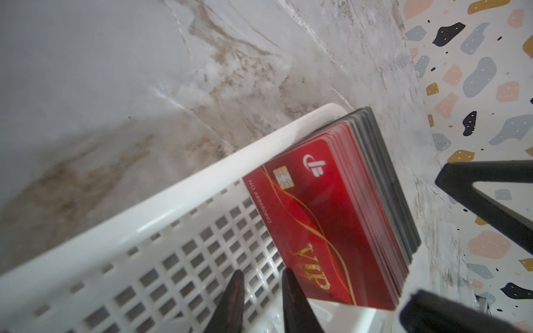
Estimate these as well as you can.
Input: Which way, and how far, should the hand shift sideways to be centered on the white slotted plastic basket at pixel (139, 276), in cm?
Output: 5.0 cm left, roughly.
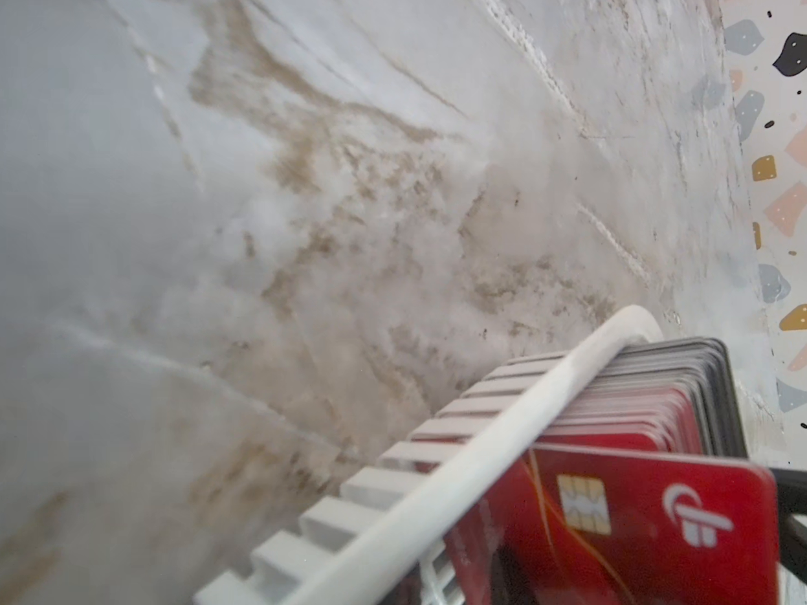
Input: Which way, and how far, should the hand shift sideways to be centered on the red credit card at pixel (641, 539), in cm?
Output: 3.0 cm right, roughly.
